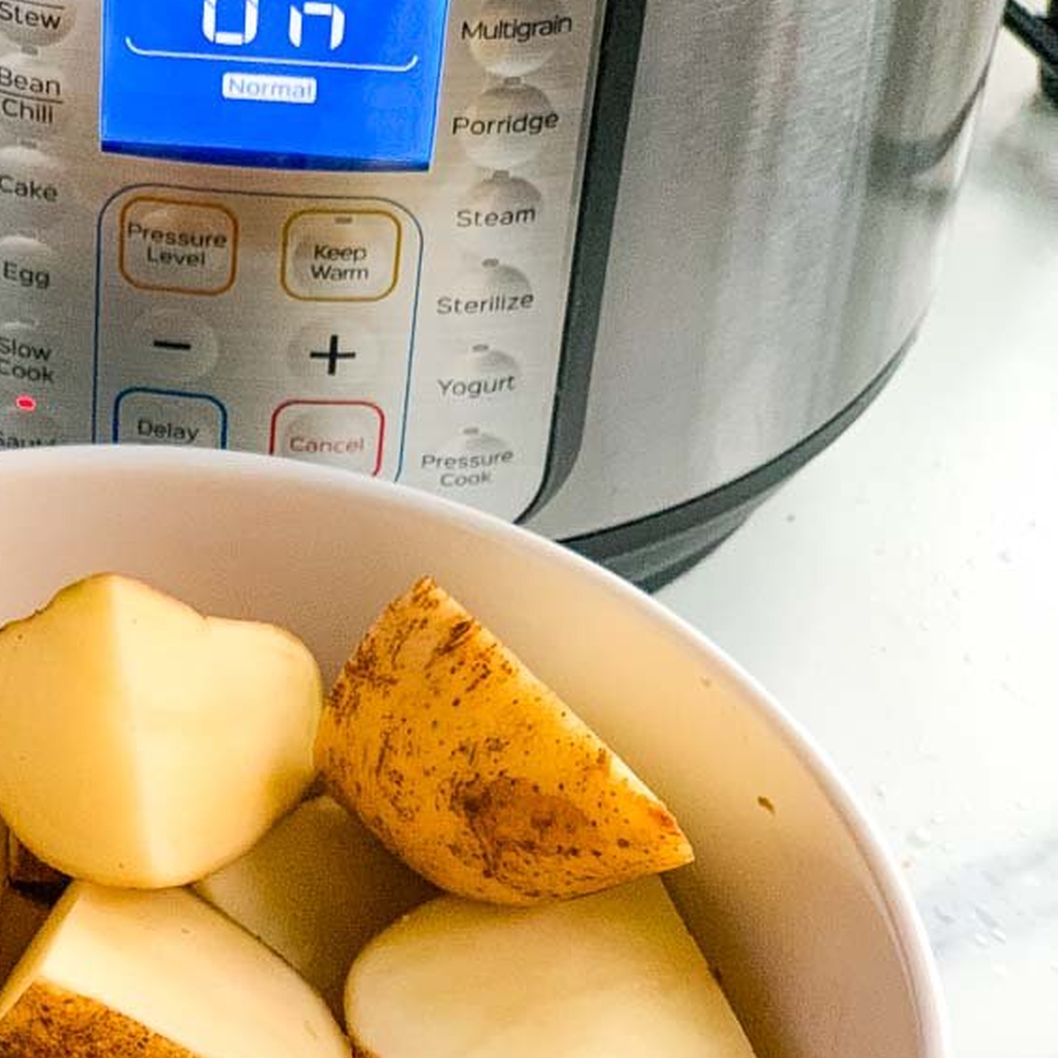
So how far away from us is the blue digital display at (274,29) in this picture? No need to be exact.
Answer:
roughly 63 cm
